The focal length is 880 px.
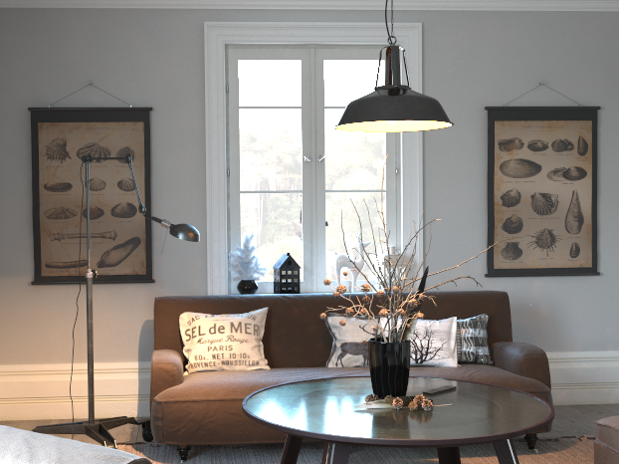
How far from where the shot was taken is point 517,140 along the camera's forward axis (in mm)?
5997

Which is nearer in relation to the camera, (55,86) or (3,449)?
(3,449)

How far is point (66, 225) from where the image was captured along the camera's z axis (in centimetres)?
559

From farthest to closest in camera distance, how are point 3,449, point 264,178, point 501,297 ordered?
point 264,178 > point 501,297 > point 3,449

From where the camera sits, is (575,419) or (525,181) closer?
(575,419)

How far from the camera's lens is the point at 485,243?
6023 millimetres

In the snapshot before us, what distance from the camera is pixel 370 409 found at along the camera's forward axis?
12.0 ft

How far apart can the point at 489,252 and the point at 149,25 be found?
2.70m

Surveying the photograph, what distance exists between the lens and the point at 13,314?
220 inches

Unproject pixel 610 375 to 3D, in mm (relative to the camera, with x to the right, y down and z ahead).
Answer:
(2032, 975, 6118)

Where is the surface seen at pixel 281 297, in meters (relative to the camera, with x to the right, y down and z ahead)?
(-0.17, 0.39, 5.26)

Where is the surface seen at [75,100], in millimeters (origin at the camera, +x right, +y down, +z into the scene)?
(-1514, -852, 5625)

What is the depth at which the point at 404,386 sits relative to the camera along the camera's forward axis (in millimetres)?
3759

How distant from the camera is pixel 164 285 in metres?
5.72

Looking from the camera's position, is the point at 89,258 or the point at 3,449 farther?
the point at 89,258

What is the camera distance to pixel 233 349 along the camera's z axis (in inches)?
194

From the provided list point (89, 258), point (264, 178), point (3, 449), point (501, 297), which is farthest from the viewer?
point (264, 178)

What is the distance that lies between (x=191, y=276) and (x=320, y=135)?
127 cm

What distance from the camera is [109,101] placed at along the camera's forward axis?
5.66 meters

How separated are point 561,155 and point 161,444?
3.25 meters

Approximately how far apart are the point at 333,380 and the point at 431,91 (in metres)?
2.44

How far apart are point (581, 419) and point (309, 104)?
8.71 feet

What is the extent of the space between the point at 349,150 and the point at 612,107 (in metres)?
1.81
